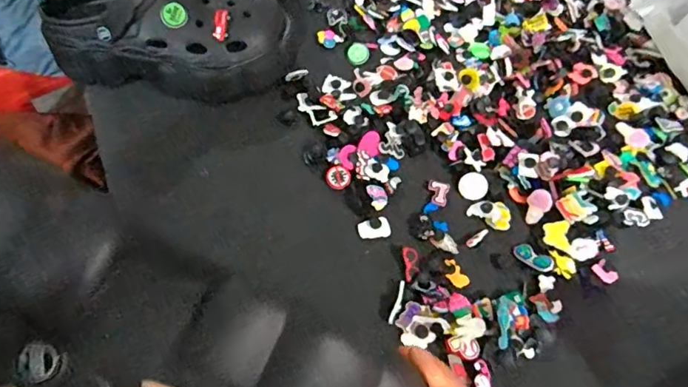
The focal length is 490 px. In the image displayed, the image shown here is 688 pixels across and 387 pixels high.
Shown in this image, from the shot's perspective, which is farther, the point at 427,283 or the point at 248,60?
the point at 248,60

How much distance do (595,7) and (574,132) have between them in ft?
0.637

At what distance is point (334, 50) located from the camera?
23.63 inches

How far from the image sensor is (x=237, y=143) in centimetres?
52.5

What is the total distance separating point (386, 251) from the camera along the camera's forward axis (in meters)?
0.466

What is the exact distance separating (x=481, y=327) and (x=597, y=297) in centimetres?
11.6

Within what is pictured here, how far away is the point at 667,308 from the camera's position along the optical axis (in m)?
0.455

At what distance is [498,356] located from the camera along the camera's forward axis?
42.1 centimetres

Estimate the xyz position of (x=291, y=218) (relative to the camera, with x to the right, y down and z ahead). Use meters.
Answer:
(-0.052, 0.025, 0.479)

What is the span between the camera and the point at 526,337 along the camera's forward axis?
1.393 ft

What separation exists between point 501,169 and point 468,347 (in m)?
0.190

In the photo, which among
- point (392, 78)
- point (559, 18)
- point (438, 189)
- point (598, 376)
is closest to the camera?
point (598, 376)

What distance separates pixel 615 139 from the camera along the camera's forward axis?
21.40 inches

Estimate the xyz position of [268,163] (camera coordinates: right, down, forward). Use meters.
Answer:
(-0.080, -0.032, 0.512)

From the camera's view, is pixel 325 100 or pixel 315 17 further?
pixel 315 17

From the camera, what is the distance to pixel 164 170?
1.655ft

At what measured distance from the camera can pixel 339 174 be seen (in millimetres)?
501

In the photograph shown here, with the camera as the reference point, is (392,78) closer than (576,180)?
No

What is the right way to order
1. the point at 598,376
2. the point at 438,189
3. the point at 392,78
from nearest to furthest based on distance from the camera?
the point at 598,376, the point at 438,189, the point at 392,78

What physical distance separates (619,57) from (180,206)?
20.97 inches

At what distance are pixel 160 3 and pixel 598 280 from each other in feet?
1.655

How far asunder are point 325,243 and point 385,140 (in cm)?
13.5

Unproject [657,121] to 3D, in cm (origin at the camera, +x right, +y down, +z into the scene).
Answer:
(33.6, -7.7, 55.0)
